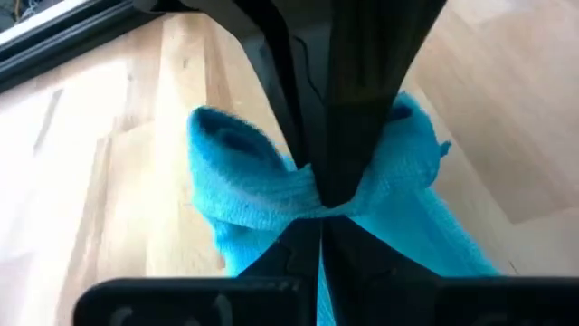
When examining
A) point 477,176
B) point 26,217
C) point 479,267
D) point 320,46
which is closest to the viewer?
point 320,46

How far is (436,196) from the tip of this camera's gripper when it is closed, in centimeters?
5.7

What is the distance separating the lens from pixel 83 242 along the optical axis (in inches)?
7.22

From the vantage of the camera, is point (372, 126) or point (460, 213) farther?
point (460, 213)

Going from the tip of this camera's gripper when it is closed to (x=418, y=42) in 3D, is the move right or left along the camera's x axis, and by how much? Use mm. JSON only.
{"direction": "right", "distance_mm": 22}

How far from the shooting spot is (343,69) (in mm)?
67

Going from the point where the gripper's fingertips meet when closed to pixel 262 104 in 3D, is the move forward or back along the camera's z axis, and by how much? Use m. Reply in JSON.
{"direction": "forward", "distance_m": 0.081}

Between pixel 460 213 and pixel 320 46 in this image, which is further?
pixel 460 213

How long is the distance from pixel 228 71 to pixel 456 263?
7.41 inches

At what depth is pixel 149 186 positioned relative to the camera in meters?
0.19

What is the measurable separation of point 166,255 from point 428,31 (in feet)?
0.52

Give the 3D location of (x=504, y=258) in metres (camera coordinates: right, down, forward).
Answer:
(0.081, 0.035, 0.111)

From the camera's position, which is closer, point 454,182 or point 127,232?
point 454,182

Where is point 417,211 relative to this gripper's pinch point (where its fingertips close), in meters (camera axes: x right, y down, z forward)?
(0.038, -0.001, 0.003)

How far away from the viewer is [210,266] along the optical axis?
14.8 centimetres

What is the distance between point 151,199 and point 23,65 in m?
0.28

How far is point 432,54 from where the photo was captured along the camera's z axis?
0.17m

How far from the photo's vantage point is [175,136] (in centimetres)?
20.3

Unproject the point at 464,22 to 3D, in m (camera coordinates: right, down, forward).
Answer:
(0.102, -0.084, 0.171)

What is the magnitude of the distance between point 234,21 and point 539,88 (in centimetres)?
14.4

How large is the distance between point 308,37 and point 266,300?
0.180 feet

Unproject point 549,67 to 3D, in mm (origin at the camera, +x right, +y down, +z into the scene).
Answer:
(125, -48, 141)

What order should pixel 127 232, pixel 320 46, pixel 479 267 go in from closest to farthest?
pixel 320 46 < pixel 479 267 < pixel 127 232

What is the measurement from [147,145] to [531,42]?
0.784ft

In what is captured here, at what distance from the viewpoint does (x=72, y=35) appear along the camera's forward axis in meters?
0.30

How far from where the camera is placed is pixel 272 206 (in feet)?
0.29

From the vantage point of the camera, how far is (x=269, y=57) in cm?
8.3
